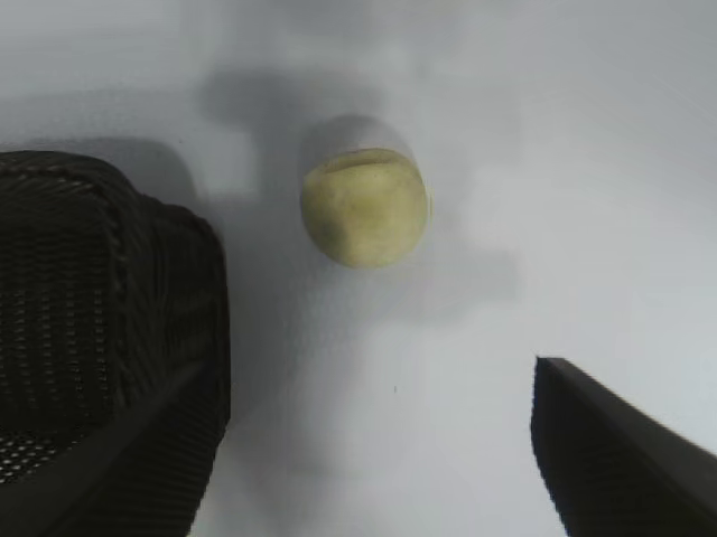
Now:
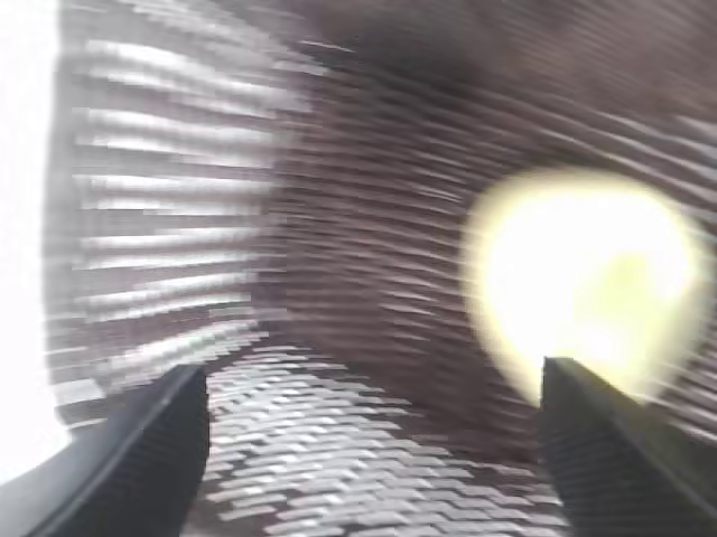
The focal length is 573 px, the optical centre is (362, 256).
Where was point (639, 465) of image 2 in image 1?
on the gripper
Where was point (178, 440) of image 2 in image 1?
on the gripper
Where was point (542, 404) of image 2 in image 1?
on the gripper
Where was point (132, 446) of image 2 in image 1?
on the gripper
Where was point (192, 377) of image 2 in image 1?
on the gripper
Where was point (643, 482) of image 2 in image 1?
on the gripper
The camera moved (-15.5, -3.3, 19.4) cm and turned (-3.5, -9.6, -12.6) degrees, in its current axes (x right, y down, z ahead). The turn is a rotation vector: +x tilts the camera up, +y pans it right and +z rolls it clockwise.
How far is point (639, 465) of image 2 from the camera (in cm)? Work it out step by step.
In image 1: it moves with the camera, so can't triangulate
Depth ~ 7.9 cm
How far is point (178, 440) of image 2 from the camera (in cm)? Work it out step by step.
In image 1: it moves with the camera, so can't triangulate
Depth ~ 9.8 cm
